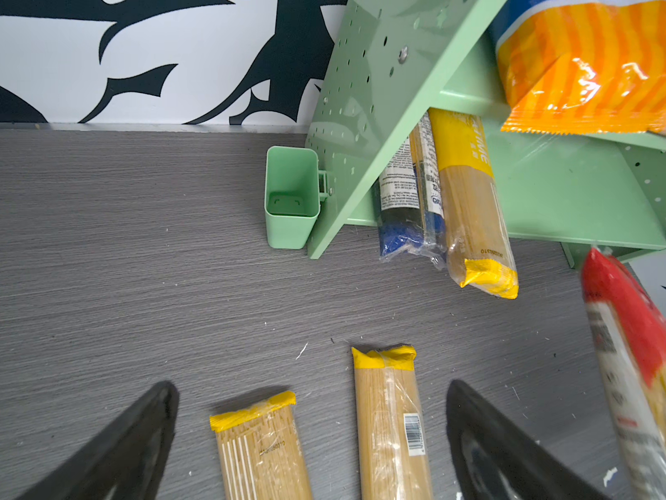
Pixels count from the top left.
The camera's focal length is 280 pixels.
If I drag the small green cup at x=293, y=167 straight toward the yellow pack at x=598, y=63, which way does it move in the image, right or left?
Right
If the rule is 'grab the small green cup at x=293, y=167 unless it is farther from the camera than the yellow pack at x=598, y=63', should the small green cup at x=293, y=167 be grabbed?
No
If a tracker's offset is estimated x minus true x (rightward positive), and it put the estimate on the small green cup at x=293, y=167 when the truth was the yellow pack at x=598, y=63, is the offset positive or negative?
Negative
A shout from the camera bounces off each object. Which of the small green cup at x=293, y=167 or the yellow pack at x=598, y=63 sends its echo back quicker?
The yellow pack
